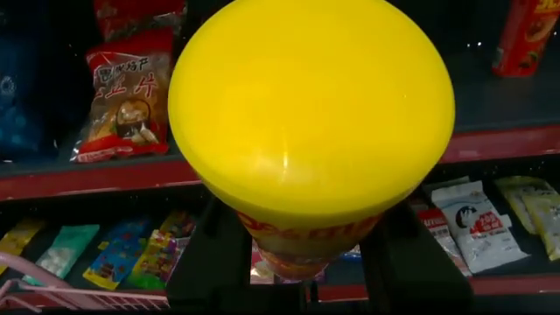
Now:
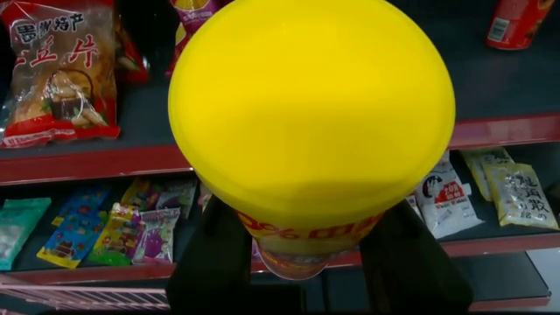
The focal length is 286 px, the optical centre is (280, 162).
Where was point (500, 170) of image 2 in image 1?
[543, 201]
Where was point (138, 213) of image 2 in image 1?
[174, 240]
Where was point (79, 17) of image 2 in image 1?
[145, 60]
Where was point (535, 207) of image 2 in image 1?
out of view
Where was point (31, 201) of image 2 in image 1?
[82, 227]
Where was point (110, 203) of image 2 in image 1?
[150, 231]
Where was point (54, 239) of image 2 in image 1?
[99, 260]
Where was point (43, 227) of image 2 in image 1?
[90, 252]
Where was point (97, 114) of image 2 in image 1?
[151, 133]
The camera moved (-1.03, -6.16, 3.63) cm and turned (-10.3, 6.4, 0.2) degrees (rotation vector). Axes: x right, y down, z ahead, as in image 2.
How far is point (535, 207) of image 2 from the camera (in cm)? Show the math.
Match in image 1: out of view, so can't triangulate
Estimated depth ≈ 71.3 cm
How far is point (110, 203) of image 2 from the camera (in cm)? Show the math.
Match in image 1: (150, 231)
Lens distortion: small
With the camera's turn undone = (150, 231) rotated by (10.3, -6.4, -0.2) degrees = (114, 181)
Parallax in y = 181 - 203 = -22 px
Pixels from centre = 181 - 162 = 19 px
Depth = (focal length · move down - pixels from centre · move ahead) / parallax = (286 · (-6.16) - 19 · 3.63) / (-22) = (-1761.76 - 68.97) / (-22) = -1830.73 / (-22) = 83.2 cm
